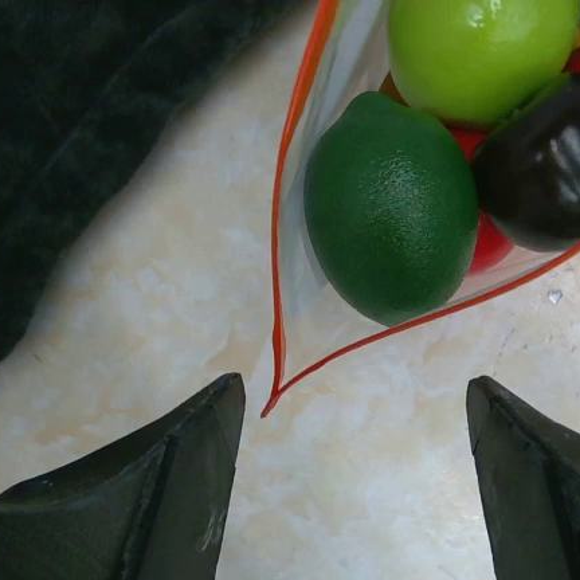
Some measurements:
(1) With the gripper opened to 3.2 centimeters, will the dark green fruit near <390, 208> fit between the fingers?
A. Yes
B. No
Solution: B.
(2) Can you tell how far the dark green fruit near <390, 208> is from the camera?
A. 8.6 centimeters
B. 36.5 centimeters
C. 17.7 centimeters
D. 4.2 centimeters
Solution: C.
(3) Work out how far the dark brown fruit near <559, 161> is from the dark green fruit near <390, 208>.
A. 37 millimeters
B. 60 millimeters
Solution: B.
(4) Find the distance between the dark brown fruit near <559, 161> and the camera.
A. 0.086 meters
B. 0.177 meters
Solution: B.
